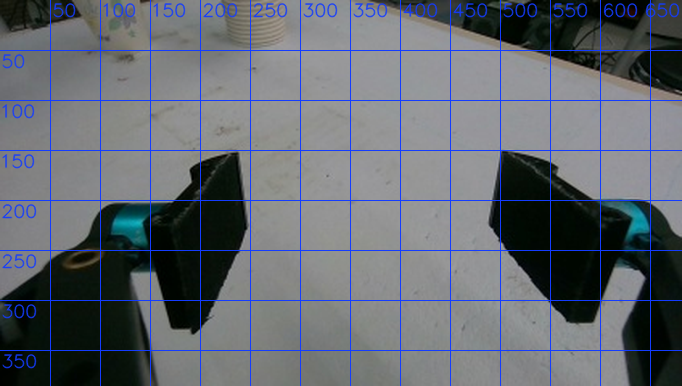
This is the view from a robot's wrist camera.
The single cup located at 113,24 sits 38.0 cm from the camera.
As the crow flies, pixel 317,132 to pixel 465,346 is 19.5 cm.
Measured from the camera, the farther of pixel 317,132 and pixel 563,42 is pixel 563,42.
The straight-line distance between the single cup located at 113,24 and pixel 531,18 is 160.6 cm.
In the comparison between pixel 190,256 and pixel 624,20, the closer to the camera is pixel 190,256.
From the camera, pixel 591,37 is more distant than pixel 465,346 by 164.9 cm.
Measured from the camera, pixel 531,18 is 146.1 cm away.
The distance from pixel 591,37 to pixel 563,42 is 49.8 cm.
